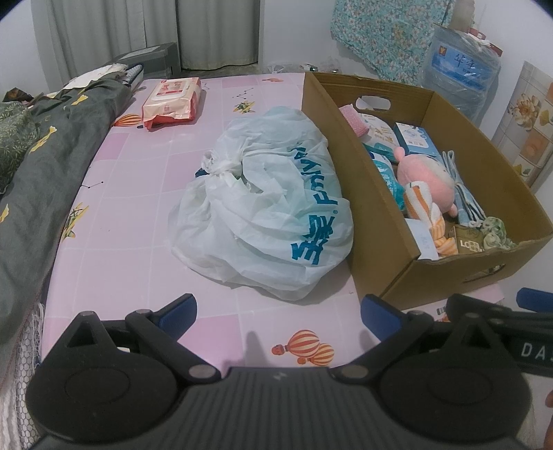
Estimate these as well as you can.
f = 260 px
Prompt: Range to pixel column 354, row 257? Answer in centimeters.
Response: 27.4 cm

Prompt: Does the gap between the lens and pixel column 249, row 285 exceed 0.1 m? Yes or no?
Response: yes

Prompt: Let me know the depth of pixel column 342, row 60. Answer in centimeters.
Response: 165.7 cm

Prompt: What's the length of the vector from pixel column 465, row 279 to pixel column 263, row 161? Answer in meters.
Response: 0.247 m

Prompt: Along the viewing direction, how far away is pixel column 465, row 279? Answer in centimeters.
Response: 22.2 cm

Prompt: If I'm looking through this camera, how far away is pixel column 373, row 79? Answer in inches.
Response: 15.7 in

